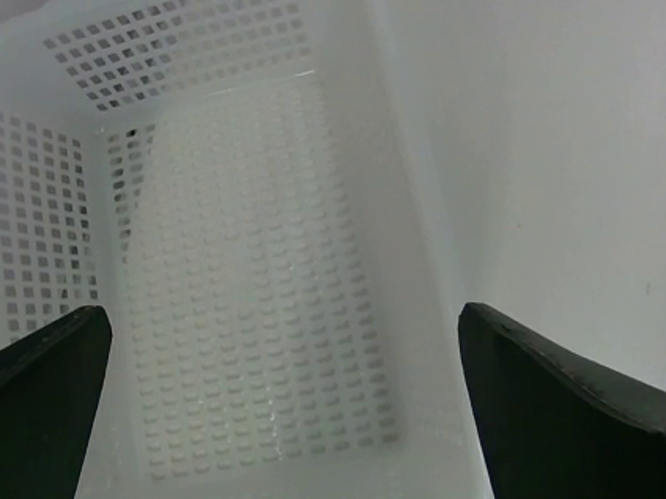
Guess how far the white basket at (254,287) is from the lens. I need it in inches. Digits only. Answer: 16.7
hey which is further back, point (225,156) or point (407,244) Answer: point (225,156)
I need to know which of point (397,186) and point (532,205) is farther from the camera. Answer: point (532,205)
Could you tell me how far apart the white basket at (254,287) and point (532,205) really are? I need it in inches. Digits only. Answer: 7.6
camera to point (185,488) distance pls
I need it in inches. Digits only. Answer: 15.8
Give the depth of point (643,296) relative to the camera. I need it in inches. Digits only. Answer: 15.7
Not the pixel distance, the real one: how far is point (225,156) from point (643,296)? I need it in inches. Digits only. Answer: 11.4
How far into the scene is point (189,471), counting from the camera? I need it in inches. Digits only. Answer: 16.1
